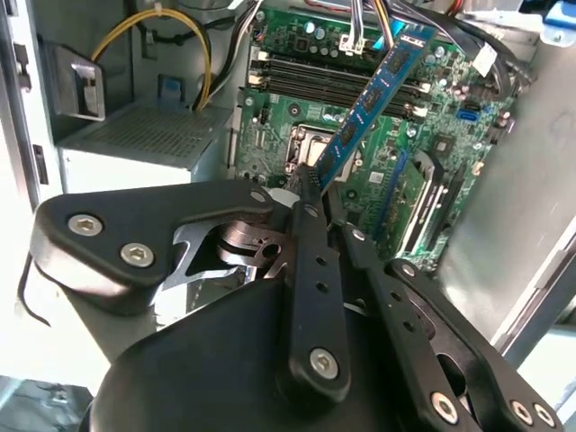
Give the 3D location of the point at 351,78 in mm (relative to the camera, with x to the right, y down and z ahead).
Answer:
(57, -118, 312)

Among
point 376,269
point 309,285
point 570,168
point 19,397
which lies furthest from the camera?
point 19,397

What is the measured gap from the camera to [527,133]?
11.80 inches

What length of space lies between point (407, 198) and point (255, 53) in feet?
0.606

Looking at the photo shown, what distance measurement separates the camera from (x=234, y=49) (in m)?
0.309

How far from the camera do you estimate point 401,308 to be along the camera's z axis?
9.3cm

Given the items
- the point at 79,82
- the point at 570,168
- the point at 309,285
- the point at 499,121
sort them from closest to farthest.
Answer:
1. the point at 309,285
2. the point at 79,82
3. the point at 570,168
4. the point at 499,121

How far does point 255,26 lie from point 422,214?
213 millimetres

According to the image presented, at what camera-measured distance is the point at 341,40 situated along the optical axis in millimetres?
283

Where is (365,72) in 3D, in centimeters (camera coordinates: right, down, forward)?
(6.9, -12.3, 31.0)

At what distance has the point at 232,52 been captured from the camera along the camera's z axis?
1.018 ft

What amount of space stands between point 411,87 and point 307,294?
0.278 meters

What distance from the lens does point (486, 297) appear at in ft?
1.056

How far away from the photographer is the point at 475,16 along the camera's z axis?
23.2 cm

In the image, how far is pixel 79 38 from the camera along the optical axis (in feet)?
0.750

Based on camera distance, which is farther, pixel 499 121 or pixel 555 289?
pixel 499 121

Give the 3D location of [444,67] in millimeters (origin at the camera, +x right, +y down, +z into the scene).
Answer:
(137, -127, 309)

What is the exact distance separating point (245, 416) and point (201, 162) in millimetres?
201

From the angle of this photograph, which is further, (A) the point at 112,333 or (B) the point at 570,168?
(B) the point at 570,168

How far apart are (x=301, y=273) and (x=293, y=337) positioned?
0.073ft

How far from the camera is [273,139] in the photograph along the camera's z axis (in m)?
0.352

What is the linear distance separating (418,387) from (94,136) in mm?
243
